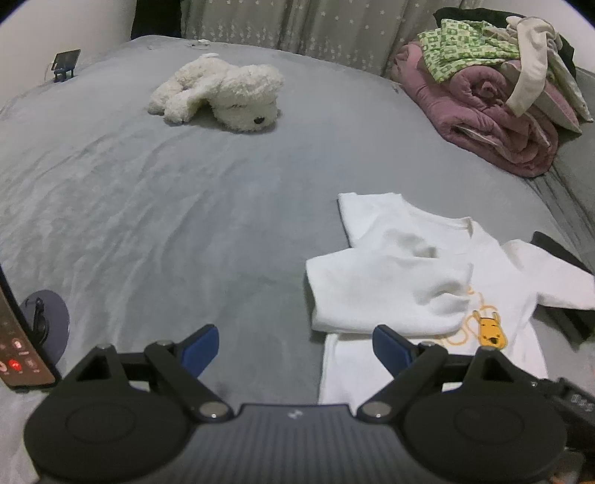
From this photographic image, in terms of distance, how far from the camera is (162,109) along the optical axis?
41.2 centimetres

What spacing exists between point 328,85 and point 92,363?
2.921 ft

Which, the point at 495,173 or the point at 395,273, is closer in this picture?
the point at 395,273

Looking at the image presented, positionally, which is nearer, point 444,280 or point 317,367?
point 317,367

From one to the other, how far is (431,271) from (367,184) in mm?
189

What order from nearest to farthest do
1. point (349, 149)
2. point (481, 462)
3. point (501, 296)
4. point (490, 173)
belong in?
point (481, 462) < point (501, 296) < point (349, 149) < point (490, 173)

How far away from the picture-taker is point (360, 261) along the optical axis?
279 mm

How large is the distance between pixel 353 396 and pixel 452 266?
17.4cm

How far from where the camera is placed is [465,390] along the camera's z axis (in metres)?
0.063

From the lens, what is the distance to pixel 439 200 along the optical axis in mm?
434

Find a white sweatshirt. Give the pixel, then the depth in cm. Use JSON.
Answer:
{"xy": [416, 260], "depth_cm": 28.2}

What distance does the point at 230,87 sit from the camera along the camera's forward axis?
0.370 meters

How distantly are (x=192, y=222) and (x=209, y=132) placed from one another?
213 millimetres

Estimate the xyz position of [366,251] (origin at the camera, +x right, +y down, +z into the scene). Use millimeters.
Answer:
(75, -12, 293)

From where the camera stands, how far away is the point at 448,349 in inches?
9.61

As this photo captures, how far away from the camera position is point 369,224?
13.11 inches

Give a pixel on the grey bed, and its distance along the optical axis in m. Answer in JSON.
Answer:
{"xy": [167, 205], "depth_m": 0.289}

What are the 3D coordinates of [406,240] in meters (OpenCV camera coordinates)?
(0.134, -0.027, 0.319)

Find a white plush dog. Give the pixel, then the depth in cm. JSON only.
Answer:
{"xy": [222, 93], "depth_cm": 37.7}

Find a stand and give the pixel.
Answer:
(57,319)

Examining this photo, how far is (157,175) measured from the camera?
317 mm
